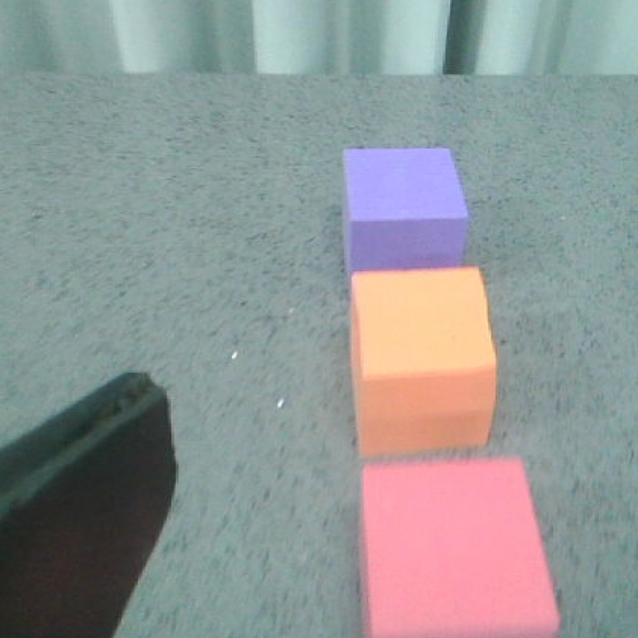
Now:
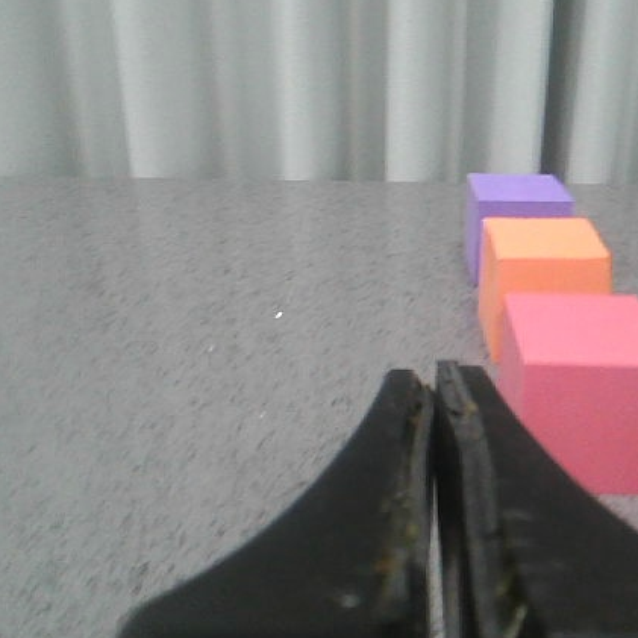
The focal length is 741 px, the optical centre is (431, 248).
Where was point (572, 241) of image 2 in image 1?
[454, 336]
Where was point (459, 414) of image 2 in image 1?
on the gripper
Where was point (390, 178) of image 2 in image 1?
[259, 71]
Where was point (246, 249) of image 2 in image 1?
[64, 235]
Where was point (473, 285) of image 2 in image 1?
[346, 303]
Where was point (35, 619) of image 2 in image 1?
out of view
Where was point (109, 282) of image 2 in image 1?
out of view
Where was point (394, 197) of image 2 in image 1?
[262, 114]
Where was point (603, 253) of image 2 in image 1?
[489, 367]
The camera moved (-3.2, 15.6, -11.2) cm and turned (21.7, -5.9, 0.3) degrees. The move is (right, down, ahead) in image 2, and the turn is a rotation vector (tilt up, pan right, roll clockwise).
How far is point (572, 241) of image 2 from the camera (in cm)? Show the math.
In image 1: (454, 336)
Lens distortion: small
Corrected for the turn = (454, 336) rotated by (-21.7, 5.9, -0.3) degrees = (541, 652)
Parallax in y = 652 - 241 = 411 px
Pixels from centre = 652 - 248 = 404 px
Depth = (focal length * move down - pixels from centre * move ahead) / parallax = (741 * 15.6 - 404 * (-11.2)) / 411 = (11559.6 - (-4524.8)) / 411 = 16084.4 / 411 = 39.1 cm
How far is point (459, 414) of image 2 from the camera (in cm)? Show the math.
In image 1: it moves with the camera, so can't triangulate
Estimated depth ≈ 10.2 cm
